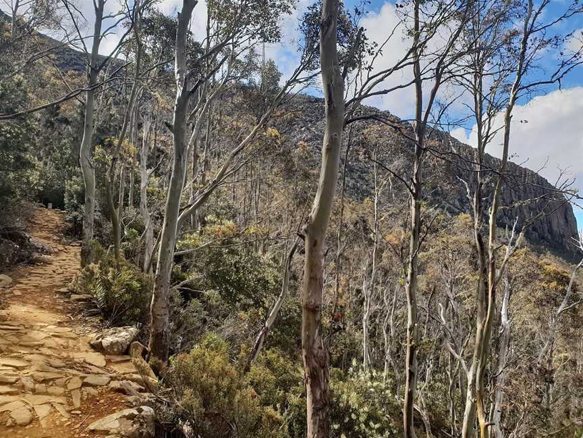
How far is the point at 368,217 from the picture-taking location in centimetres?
1452

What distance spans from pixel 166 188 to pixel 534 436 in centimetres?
1205

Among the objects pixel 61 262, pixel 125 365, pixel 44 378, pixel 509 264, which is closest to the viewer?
pixel 44 378

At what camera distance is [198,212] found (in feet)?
36.1

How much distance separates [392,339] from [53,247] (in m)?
10.6

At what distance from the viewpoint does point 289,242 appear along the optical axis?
477 inches

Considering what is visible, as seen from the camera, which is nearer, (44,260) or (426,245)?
(44,260)

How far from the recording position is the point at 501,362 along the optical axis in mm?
7090

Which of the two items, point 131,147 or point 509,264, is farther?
point 509,264

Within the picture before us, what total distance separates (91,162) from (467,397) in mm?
8331

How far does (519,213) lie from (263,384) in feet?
16.1

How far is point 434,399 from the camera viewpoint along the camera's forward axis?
495 inches

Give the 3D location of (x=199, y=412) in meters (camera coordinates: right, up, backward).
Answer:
(-0.89, -1.87, -3.34)

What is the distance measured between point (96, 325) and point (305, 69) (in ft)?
19.5

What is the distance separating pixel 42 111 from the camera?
18.2 metres

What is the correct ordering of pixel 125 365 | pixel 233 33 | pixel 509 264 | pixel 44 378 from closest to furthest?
pixel 44 378
pixel 125 365
pixel 233 33
pixel 509 264

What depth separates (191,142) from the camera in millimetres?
6988

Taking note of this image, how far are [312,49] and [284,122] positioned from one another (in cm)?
534

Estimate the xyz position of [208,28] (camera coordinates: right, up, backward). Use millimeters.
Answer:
(-2022, 4625, -8352)

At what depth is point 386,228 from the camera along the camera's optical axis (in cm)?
1548

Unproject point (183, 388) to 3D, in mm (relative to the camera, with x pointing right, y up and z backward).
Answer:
(-1139, -1789, -3643)

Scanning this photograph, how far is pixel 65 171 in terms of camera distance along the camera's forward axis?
14219 millimetres

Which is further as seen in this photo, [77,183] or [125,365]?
[77,183]
